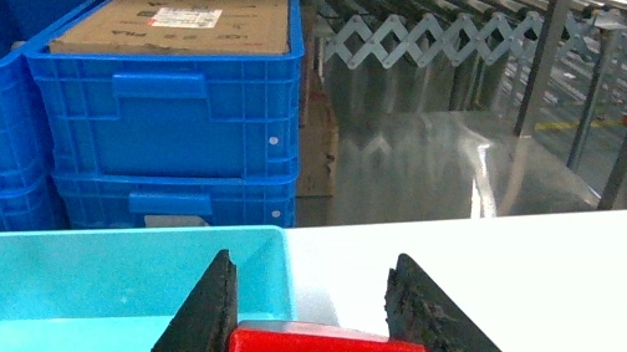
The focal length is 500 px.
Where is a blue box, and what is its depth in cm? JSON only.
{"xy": [197, 117], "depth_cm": 58.7}
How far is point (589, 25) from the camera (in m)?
1.527
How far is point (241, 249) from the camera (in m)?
0.457
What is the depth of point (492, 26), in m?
1.485
